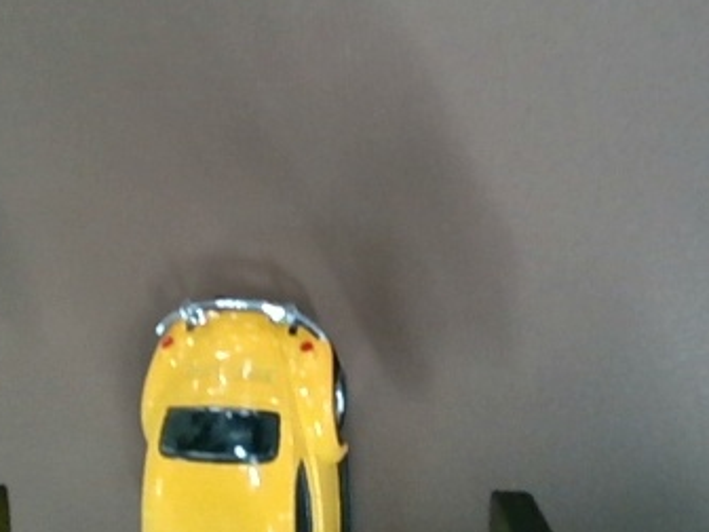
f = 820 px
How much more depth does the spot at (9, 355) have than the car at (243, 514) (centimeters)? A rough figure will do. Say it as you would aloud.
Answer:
Four centimetres
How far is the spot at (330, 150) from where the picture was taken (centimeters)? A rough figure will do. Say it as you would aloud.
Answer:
Eighteen centimetres
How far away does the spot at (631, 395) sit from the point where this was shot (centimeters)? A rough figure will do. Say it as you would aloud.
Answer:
Eighteen centimetres
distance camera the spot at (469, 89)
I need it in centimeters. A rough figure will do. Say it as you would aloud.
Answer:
Seventeen centimetres
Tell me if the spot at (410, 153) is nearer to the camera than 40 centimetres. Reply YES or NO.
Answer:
YES
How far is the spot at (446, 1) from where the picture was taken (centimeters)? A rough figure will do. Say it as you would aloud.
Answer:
Seventeen centimetres
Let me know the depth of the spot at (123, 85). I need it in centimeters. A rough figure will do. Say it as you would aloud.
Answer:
Eighteen centimetres
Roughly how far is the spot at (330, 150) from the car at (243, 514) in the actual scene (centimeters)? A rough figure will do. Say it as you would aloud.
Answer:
Eight centimetres
